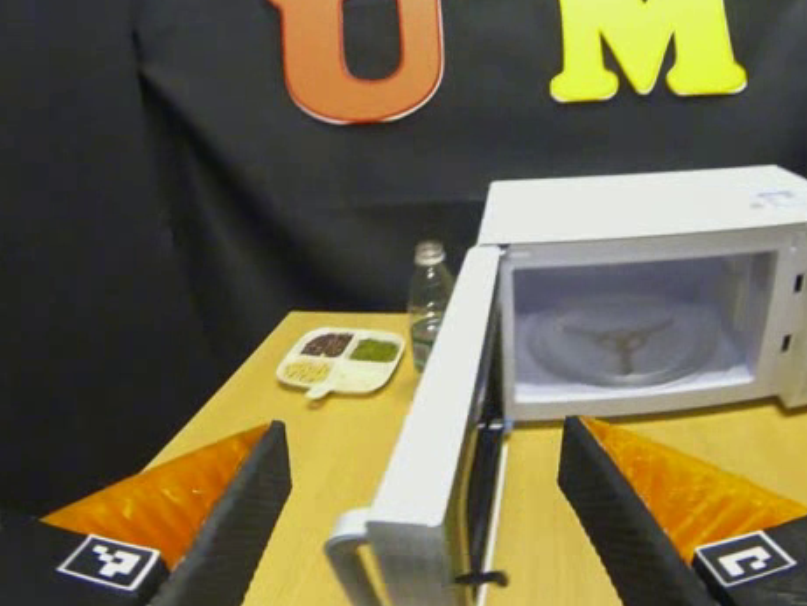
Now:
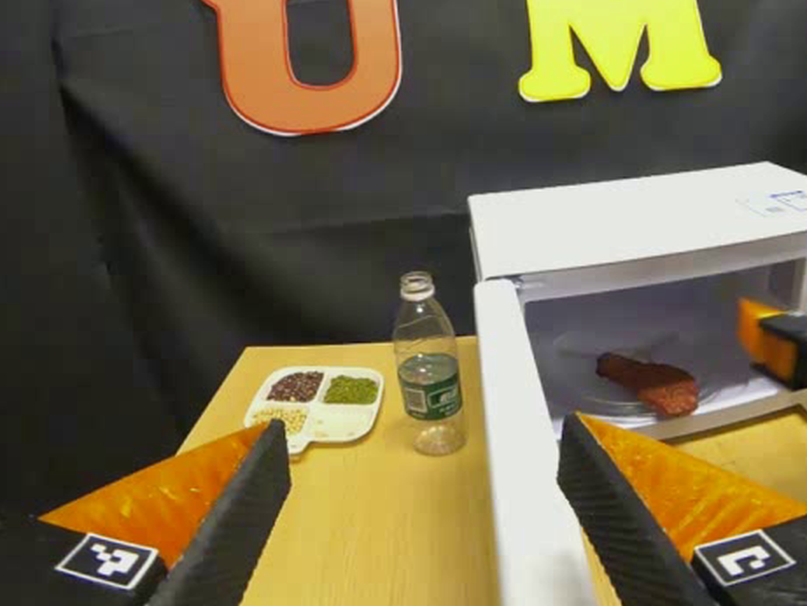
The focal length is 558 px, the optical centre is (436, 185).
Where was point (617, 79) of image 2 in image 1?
[643, 83]
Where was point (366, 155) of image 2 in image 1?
[409, 144]
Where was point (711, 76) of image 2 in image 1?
[736, 83]
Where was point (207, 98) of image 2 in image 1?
[270, 88]
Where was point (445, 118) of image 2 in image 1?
[482, 114]
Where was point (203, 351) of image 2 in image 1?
[251, 309]
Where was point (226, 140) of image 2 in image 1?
[285, 126]
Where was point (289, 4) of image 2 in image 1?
[345, 6]
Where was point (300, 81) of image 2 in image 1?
[352, 76]
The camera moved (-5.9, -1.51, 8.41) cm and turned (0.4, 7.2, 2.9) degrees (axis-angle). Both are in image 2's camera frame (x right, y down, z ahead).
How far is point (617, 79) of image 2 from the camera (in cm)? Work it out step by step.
Same point in image 1: (643, 83)
Lens distortion: too large to triangulate
Depth by eye ≈ 83.2 cm
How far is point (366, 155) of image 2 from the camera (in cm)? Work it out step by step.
Same point in image 1: (409, 144)
Lens distortion: small
Corrected for the turn = (409, 144) rotated by (-0.4, -7.2, -2.9) degrees = (336, 151)
Parallax in x = 336 − 366 = -30 px
Pixels from centre = 336 − 436 = -100 px
Depth = (focal length × move right − pixels from centre × move ahead) ÷ parallax = (558 × (-5.9) − (-100) × 8.41) ÷ (-30) = (-3292.2 − (-841)) ÷ (-30) = -2451.2 ÷ (-30) = 81.7 cm
